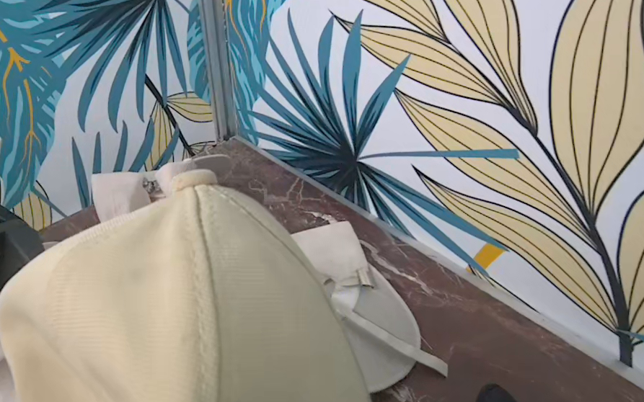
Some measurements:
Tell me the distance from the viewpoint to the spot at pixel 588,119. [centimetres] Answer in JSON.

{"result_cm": 52.1}

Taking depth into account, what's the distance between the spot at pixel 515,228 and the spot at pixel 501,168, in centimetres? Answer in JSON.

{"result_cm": 6.5}

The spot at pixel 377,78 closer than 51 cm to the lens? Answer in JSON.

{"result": false}

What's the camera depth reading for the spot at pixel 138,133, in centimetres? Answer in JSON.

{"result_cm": 83.7}

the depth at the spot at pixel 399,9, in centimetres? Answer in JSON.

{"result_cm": 60.9}

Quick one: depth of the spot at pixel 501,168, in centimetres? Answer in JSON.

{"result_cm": 59.5}

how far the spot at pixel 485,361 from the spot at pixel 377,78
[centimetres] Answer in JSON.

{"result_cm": 33.0}

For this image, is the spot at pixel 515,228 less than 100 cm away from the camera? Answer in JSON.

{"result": true}

